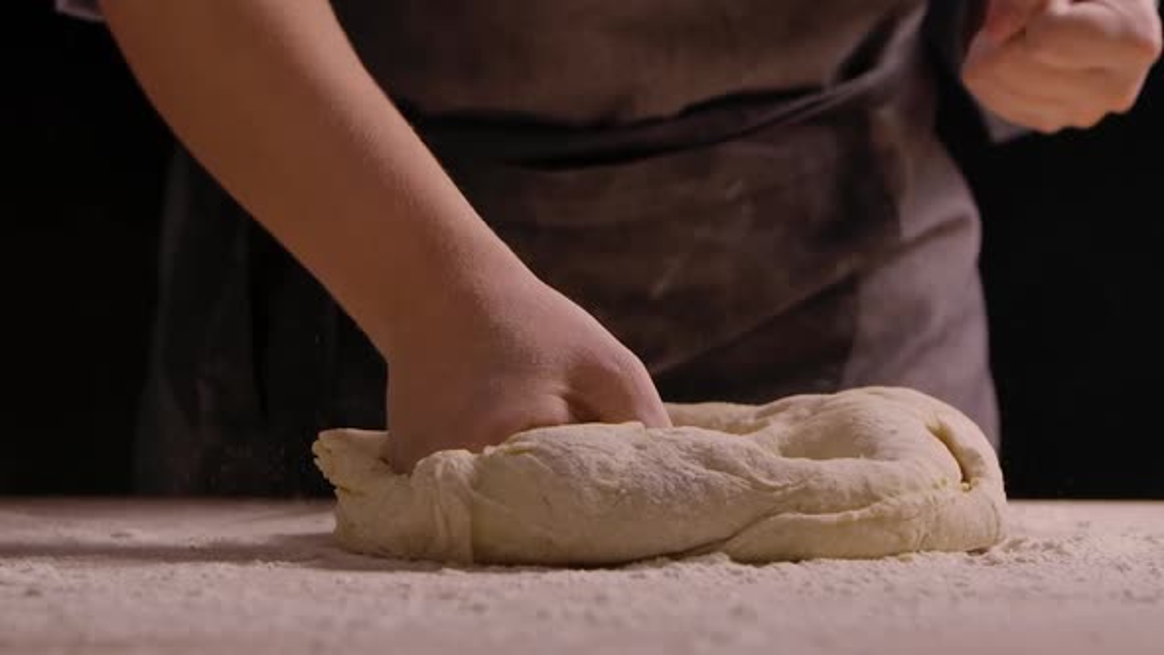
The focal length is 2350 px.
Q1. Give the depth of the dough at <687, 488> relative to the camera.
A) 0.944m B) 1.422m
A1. A) 0.944m

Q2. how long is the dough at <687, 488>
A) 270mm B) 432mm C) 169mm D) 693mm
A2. A) 270mm

